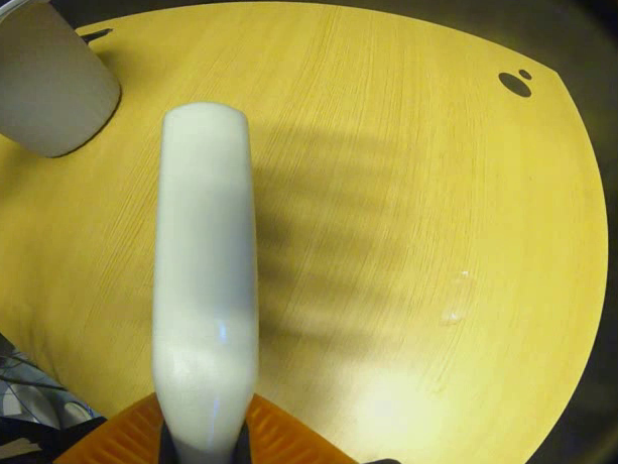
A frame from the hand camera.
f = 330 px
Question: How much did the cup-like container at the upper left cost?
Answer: The photo can't tell me what it cost.

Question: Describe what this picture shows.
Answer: A long, smooth white object is held by orange gripper fingers above a yellowish wood-look tabletop, with a pale cup-like container at the upper left.

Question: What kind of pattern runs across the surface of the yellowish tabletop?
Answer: Woodgrain

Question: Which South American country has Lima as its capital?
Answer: Peru

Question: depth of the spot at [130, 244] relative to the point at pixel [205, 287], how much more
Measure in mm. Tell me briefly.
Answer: About 192 mm.

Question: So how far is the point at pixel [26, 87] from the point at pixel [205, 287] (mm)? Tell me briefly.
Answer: Roughly 341 mm.

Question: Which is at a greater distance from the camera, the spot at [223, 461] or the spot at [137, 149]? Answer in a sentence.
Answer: The spot at [137, 149] lies farther out.

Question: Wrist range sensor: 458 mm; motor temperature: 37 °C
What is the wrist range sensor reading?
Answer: 458 mm

